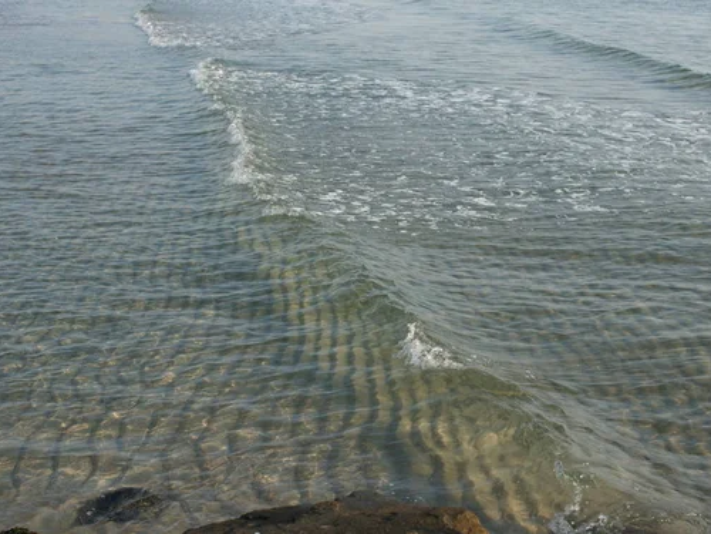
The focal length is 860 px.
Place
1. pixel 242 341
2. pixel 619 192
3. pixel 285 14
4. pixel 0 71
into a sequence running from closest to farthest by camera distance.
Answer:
pixel 242 341
pixel 619 192
pixel 0 71
pixel 285 14

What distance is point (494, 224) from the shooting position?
1428cm

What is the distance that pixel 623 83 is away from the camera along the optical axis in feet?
83.6

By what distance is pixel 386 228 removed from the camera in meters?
14.3

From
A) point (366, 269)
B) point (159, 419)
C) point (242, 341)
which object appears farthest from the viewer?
point (366, 269)

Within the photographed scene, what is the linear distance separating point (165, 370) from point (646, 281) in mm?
6658

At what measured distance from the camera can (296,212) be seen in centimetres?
1468

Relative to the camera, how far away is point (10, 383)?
950 centimetres

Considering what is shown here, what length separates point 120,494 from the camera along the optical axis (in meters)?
7.58

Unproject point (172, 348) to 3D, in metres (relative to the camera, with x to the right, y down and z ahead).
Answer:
(-2.17, 0.96, 10.23)

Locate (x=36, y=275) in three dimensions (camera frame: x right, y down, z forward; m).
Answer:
(-4.59, 0.12, 12.43)

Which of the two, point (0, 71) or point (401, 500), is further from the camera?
point (0, 71)

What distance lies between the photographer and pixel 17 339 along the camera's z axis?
10.5 meters

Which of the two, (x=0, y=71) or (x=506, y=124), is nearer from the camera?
(x=506, y=124)

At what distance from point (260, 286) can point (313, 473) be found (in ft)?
14.7

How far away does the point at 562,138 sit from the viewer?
1947cm

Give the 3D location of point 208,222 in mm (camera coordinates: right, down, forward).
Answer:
(-2467, -739, 14464)

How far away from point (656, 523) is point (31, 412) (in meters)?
6.16

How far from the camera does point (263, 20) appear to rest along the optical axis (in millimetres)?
42595

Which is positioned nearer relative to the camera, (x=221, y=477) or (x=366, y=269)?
(x=221, y=477)

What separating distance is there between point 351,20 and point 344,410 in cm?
3522

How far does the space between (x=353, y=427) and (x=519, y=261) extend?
16.9ft

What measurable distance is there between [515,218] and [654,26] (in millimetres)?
25158
